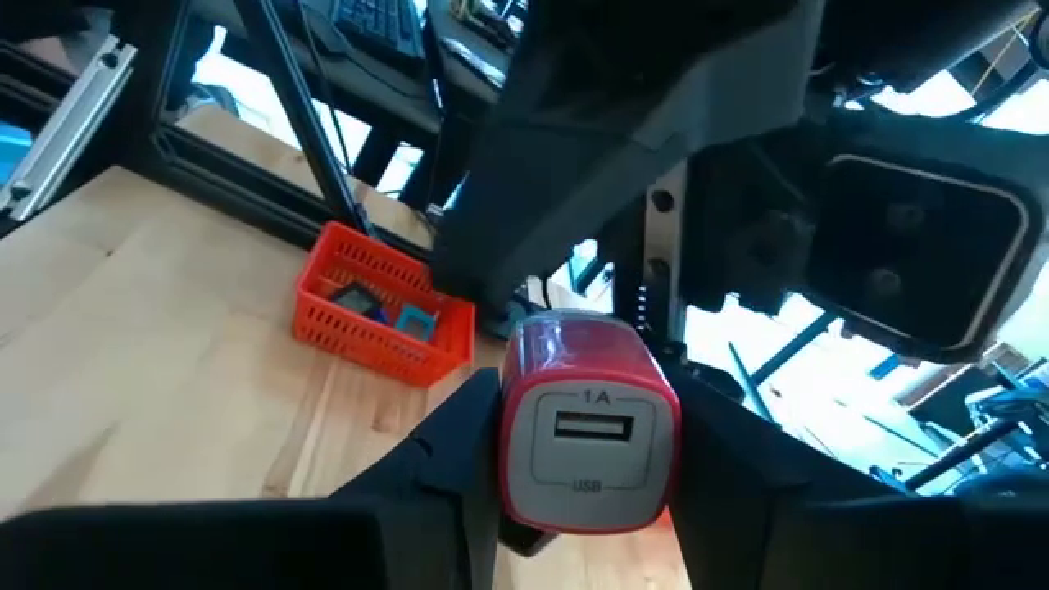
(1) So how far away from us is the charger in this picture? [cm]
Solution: Around 8.1 cm.
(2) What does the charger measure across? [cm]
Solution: The charger: about 2.8 cm.
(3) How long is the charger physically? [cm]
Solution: Roughly 4.0 cm at its longest.
